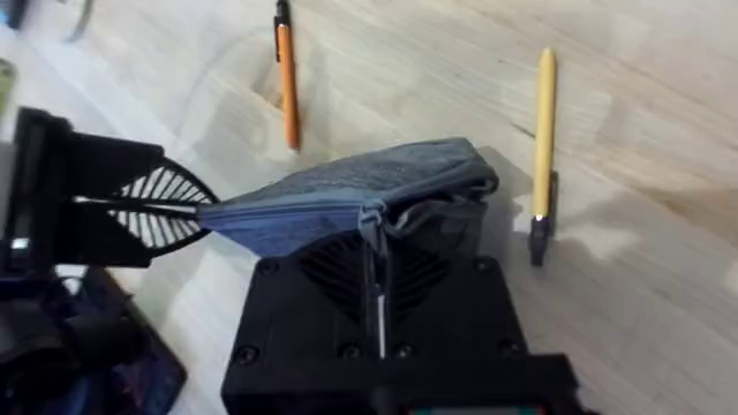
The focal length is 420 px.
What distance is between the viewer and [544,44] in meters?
0.290

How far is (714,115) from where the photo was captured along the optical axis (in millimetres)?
246

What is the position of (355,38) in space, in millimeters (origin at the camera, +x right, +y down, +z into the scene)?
(-16, -139, 359)

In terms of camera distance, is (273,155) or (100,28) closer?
(273,155)

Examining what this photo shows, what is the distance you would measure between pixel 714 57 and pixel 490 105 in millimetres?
130

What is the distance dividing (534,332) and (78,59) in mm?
627

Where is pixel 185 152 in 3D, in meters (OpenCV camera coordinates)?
(-0.203, -0.053, 0.454)

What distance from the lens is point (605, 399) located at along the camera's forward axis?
26.6 centimetres

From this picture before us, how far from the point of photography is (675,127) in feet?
0.834

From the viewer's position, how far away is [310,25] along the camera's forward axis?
382 millimetres

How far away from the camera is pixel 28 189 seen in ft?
0.804

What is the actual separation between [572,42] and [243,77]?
0.295 m

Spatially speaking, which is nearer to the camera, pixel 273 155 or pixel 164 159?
pixel 164 159

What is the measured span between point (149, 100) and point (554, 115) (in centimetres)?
43.3

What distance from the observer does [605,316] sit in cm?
26.7

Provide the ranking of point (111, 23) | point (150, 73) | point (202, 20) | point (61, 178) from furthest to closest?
point (111, 23), point (150, 73), point (202, 20), point (61, 178)

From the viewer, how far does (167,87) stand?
47.0 cm

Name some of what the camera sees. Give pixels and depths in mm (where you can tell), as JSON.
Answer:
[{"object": "yellow pen", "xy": [542, 151], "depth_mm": 281}, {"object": "bag", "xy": [347, 196]}]
